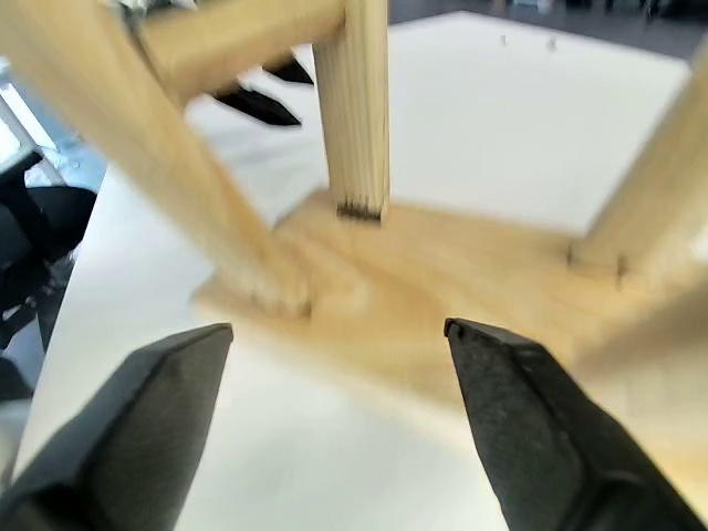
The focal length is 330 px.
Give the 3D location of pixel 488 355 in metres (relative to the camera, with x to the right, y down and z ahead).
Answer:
(0.032, 0.015, 0.078)

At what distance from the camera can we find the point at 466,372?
0.293 ft

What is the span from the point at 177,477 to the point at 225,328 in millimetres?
39

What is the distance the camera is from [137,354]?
7.0cm

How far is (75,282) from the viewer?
0.26 meters

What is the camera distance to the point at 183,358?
0.242ft

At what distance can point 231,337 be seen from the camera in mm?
103

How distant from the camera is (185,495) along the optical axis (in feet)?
0.25

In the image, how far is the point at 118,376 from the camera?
0.07 meters

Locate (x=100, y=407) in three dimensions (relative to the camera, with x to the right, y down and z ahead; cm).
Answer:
(-4.3, 2.0, 5.8)

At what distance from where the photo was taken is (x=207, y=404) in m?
0.09

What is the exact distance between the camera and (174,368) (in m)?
0.07

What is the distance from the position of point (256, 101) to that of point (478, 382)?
289mm

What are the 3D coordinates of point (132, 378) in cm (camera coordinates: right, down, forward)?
(-4.1, 1.7, 6.3)
